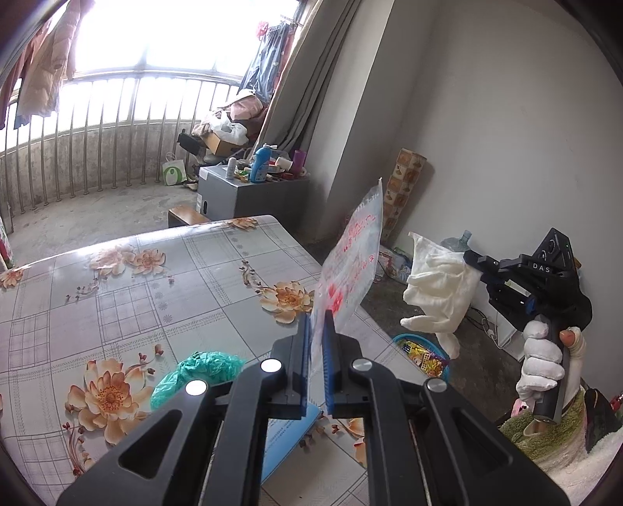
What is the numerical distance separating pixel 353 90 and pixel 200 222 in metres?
1.130

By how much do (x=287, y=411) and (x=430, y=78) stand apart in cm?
204.8

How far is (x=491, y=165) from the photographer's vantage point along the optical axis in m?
1.176

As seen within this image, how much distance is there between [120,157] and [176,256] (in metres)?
1.930

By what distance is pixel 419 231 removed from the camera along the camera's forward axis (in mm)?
1682

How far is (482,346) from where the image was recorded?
44.99 inches

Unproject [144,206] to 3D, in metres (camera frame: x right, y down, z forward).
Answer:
(-1.210, -0.408, 1.397)

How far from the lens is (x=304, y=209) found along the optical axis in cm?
157.0

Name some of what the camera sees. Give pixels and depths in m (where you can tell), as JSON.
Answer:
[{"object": "cloth", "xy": [440, 288], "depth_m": 0.231}, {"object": "water jug", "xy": [461, 239]}, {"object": "balcony railing", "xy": [97, 136]}, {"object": "blue basket", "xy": [422, 356], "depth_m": 0.700}, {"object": "crumpled green bag", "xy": [194, 371]}, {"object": "floral table", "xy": [136, 295], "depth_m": 0.293}]

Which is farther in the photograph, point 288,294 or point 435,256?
point 288,294

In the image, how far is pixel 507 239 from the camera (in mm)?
1224

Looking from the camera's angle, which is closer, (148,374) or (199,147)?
(148,374)

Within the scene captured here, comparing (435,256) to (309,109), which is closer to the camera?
(435,256)

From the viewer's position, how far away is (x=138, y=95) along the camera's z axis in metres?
1.196

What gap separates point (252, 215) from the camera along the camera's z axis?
1.159 metres

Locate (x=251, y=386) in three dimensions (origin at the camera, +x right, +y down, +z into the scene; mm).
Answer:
(-18, 37, 64)

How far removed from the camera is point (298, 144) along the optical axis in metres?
1.470

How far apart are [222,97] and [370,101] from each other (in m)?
1.447
